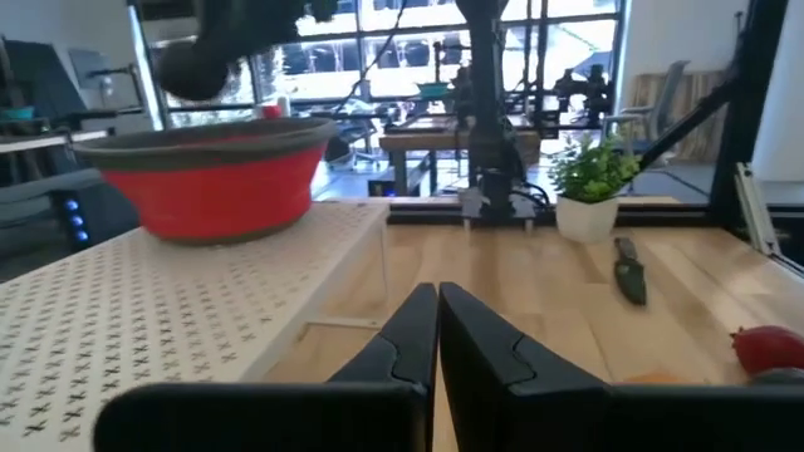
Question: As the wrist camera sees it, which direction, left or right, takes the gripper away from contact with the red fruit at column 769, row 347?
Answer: left

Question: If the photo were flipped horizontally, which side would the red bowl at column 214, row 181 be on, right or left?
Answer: right

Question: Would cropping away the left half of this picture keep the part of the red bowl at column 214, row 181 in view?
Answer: no

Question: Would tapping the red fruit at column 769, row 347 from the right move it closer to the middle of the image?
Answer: yes

